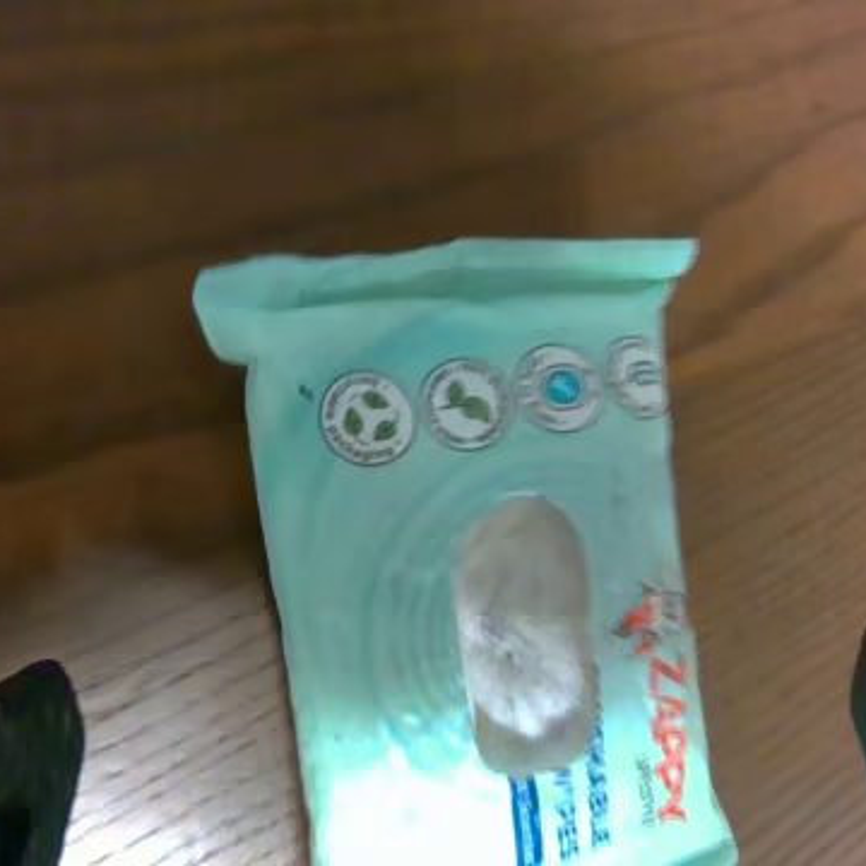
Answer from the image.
Question: How far must I push the gripper forward so the fingertips line up with the green packet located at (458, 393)?
Answer: around 4.0 cm

Question: Horizontal and vertical move so the jaws point at the green packet?
Answer: right: 0.2 cm, then up: 2.6 cm

